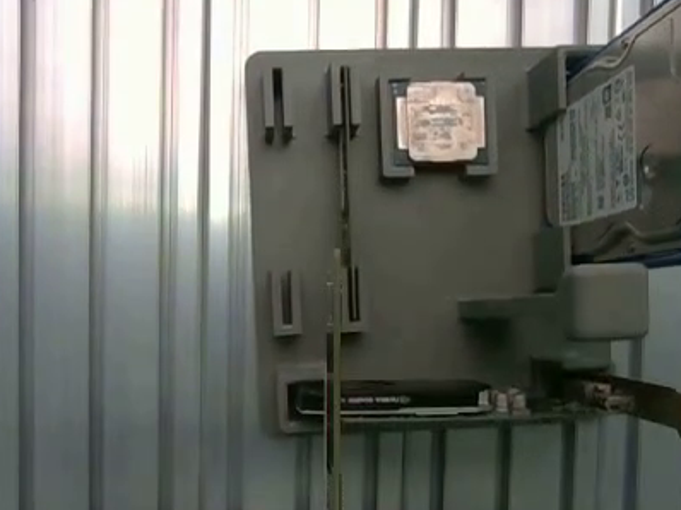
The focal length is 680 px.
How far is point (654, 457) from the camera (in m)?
0.405
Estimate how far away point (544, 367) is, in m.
0.374
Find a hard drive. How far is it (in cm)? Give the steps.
Position in the image: (659, 144)
Opposite edges: (657, 7), (664, 255)
Apparent span = √((664 - 657)² + (255 - 7)²) = 248 px
True span ≈ 10.2 cm
Distance = focal length × true span / apparent span = 680 × 10.2 / 248 = 28.0 cm
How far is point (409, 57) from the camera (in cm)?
38.0
